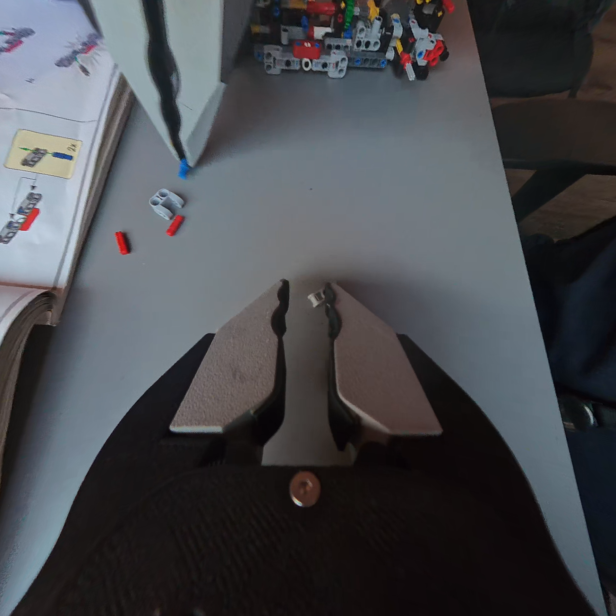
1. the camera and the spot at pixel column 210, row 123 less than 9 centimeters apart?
No.
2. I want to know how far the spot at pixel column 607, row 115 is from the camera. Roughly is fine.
31 centimeters.
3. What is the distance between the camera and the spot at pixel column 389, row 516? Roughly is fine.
5 centimeters.
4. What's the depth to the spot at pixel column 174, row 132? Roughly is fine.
16 centimeters.
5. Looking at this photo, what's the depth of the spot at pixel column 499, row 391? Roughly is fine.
17 centimeters.
